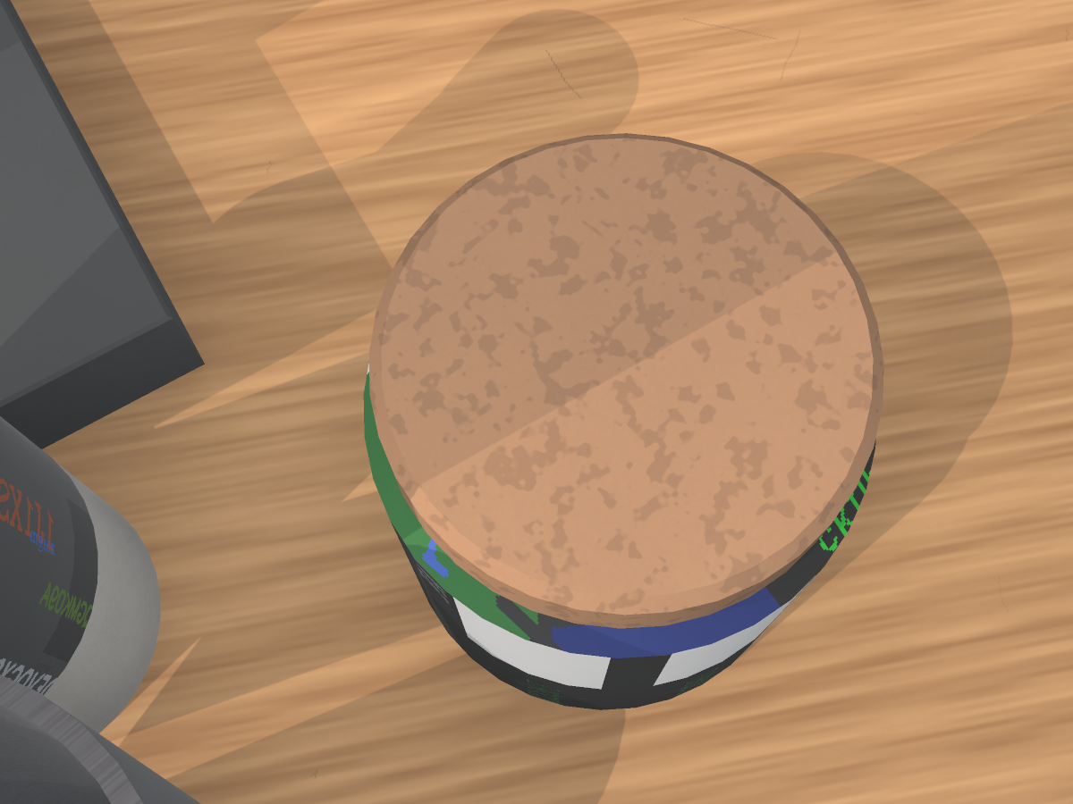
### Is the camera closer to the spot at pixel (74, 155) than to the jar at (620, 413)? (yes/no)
no

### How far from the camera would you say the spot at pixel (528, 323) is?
18.7 cm

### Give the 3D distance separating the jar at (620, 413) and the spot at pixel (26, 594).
9.7 cm

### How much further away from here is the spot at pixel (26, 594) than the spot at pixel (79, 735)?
5.0 cm

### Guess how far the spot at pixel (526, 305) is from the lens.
18.8 cm

